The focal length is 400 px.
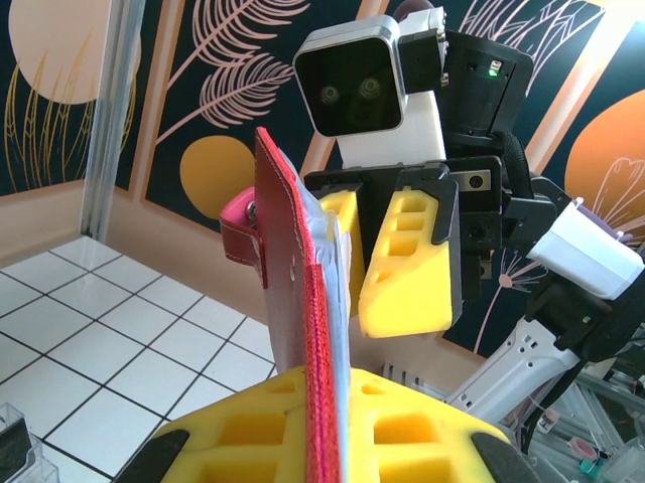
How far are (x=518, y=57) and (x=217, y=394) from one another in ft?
1.943

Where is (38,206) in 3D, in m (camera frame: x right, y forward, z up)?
(-0.543, 0.760, 0.071)

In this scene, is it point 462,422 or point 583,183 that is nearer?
point 462,422

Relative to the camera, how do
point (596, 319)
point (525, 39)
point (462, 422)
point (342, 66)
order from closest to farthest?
point (462, 422), point (342, 66), point (596, 319), point (525, 39)

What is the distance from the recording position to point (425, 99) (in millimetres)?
177

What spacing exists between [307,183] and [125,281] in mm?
695

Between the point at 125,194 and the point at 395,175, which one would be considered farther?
the point at 125,194

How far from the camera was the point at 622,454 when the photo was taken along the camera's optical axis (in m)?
0.719

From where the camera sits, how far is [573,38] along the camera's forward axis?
1.981 feet

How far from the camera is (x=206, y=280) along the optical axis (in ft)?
2.948

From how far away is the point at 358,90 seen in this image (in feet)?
0.558

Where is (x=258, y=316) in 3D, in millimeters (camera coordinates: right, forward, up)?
(-139, 895, -163)

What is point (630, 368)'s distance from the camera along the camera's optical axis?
116.2 centimetres

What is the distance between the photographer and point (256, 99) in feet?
2.450

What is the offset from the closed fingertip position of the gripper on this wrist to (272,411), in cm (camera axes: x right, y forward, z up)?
(-1.0, -2.2, 0.4)

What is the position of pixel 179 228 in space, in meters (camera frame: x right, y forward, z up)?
(-0.310, 0.878, 0.033)

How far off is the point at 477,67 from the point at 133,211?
2.745ft

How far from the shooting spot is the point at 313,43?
16.4 cm

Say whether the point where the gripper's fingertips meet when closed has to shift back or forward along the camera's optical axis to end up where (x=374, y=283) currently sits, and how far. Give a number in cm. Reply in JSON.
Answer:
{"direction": "forward", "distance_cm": 4.0}

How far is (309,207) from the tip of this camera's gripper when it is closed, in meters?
0.044

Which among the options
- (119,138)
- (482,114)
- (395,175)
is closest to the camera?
(395,175)

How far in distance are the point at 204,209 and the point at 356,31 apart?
2.426 ft

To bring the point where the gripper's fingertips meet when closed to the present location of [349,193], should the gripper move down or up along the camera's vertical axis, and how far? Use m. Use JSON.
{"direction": "up", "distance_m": 0.057}

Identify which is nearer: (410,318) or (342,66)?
(410,318)

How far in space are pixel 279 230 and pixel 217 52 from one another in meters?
0.739

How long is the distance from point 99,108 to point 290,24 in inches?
16.50

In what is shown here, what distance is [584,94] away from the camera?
2.046 ft
